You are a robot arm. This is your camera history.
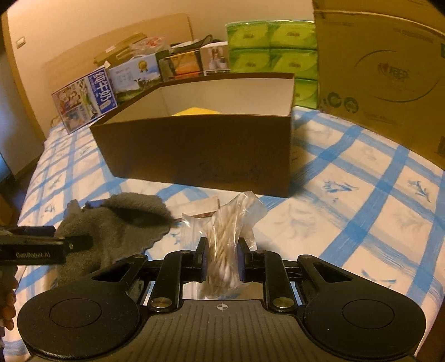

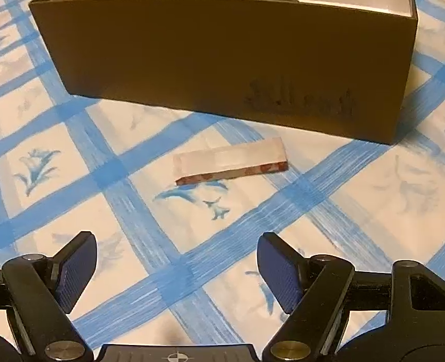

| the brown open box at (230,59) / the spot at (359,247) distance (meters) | 0.170 |
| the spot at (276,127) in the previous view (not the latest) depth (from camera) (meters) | 0.211 |
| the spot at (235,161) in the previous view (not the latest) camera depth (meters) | 0.262 |
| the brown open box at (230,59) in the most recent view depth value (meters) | 0.290 |
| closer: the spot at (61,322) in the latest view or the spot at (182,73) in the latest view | spot at (61,322) in the latest view |
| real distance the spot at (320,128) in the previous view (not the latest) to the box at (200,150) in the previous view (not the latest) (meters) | 0.285 |
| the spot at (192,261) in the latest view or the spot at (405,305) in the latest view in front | spot at (405,305) in the latest view |
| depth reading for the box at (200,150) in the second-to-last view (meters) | 0.268 |
